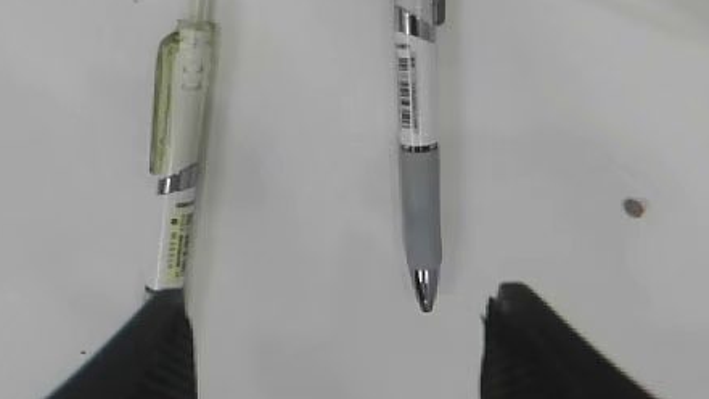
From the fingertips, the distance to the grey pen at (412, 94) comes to 11.7 cm.
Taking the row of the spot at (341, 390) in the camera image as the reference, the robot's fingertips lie above it.
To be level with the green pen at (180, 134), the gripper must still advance 11.4 cm.
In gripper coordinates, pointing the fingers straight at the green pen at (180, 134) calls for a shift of 4.3 cm to the left and 2.0 cm down.
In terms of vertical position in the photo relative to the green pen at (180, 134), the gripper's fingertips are further down.
